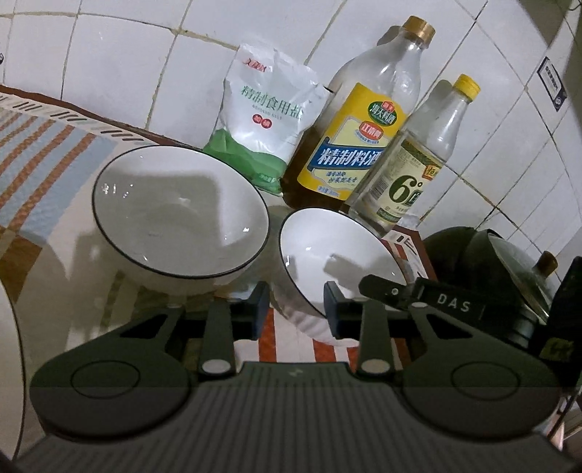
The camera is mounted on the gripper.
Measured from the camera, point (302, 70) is 268 mm away.
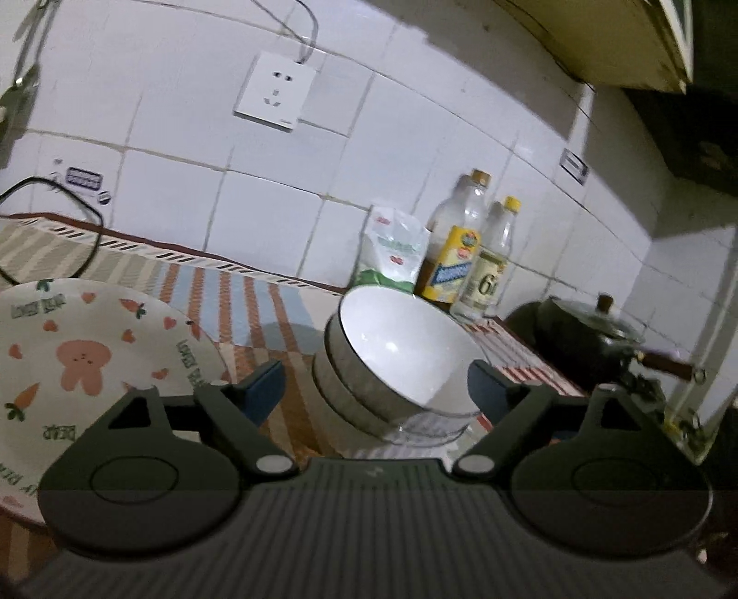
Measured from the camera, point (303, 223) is 502 mm away.
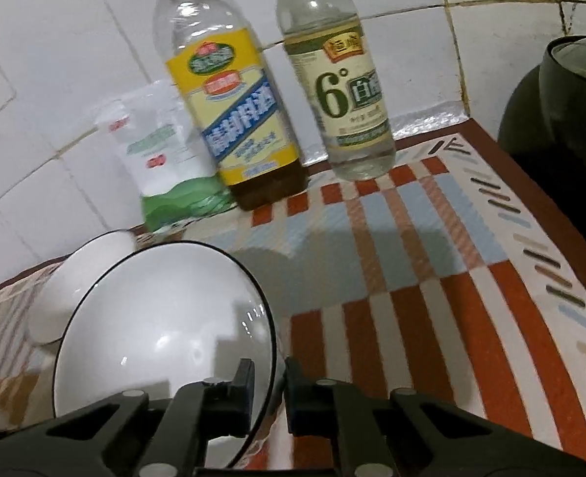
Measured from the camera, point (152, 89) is 327 mm away.
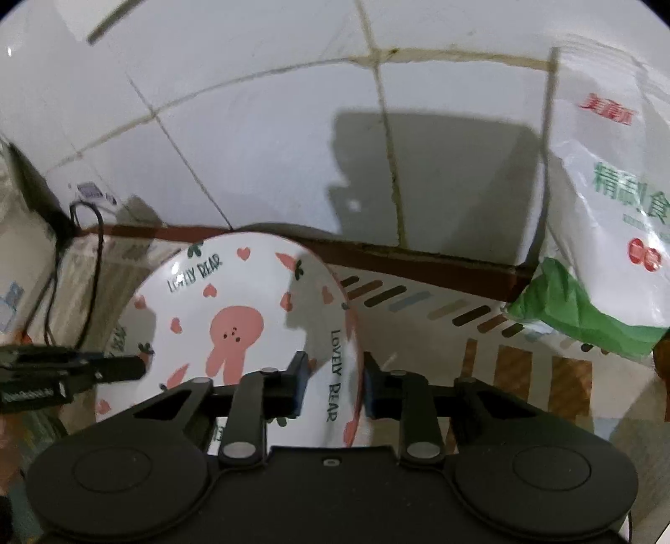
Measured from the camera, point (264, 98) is 140 mm away.
